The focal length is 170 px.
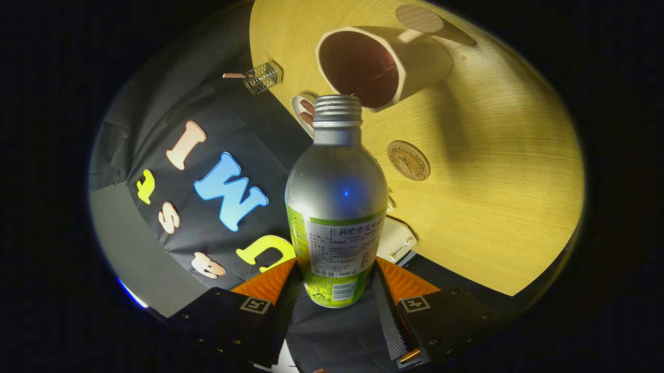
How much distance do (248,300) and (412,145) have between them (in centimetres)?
31.2

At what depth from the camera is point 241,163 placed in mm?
667

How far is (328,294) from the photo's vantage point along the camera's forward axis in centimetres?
11.5

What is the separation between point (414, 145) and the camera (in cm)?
26.0

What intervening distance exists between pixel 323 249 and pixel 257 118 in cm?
78.2

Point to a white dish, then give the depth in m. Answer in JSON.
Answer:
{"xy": [300, 109], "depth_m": 0.444}

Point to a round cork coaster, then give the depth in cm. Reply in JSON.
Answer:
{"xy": [409, 160], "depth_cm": 30.4}

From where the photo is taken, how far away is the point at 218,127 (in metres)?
0.601

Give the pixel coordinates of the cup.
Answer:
[381, 65]

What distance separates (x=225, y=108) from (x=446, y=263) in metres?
1.246

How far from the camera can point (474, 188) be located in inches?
8.32

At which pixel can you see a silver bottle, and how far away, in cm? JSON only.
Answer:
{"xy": [336, 199], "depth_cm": 7.9}

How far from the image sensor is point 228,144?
2.081 feet

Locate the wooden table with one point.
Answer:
(493, 196)

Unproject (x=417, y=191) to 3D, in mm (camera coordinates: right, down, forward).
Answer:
(187, -4, 367)

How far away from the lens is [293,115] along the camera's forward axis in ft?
2.033

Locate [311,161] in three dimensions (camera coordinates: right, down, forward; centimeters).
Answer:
(-1.3, -1.8, 8.5)

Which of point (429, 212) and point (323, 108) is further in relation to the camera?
point (429, 212)

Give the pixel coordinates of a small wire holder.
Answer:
(262, 77)

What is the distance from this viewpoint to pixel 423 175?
0.986ft

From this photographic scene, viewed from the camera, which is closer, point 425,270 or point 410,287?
point 410,287

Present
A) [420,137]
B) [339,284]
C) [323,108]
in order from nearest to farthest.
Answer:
[323,108]
[339,284]
[420,137]

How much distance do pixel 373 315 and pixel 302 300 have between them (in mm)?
434
